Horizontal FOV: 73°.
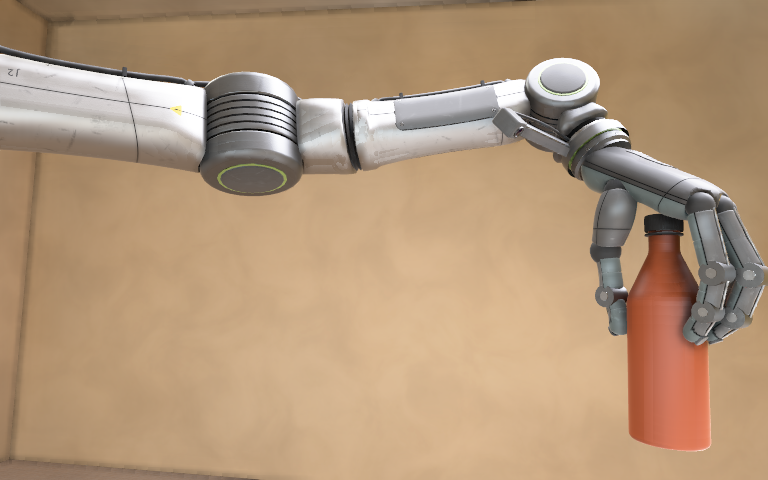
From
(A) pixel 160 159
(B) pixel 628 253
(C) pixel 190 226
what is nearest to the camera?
(A) pixel 160 159

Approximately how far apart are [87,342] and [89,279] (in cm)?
36.9

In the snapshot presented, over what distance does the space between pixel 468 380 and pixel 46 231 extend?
265.0 centimetres

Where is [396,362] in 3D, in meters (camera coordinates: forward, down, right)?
(2.795, 0.662, 0.068)

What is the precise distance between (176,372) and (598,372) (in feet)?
7.564

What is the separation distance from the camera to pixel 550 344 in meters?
2.700

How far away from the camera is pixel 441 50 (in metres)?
2.920

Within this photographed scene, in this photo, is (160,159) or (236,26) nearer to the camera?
(160,159)

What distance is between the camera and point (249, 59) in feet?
10.065

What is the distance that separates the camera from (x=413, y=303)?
281.2 cm

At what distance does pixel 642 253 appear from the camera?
8.796 feet

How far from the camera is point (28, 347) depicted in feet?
10.124

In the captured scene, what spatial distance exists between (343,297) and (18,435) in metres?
2.105

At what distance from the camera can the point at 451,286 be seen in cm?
279.3

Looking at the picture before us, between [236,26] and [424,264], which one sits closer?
[424,264]

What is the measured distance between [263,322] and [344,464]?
0.886 meters

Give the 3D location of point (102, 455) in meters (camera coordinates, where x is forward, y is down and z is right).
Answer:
(2.964, 1.235, -1.613)

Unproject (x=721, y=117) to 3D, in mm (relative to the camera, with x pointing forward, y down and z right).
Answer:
(2691, -637, 1755)

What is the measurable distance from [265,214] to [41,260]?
1425 millimetres

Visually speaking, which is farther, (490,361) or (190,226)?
(190,226)

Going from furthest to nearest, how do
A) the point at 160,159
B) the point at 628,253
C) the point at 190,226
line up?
1. the point at 190,226
2. the point at 628,253
3. the point at 160,159

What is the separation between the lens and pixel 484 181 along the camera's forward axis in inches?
111.07

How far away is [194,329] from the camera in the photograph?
9.714 ft
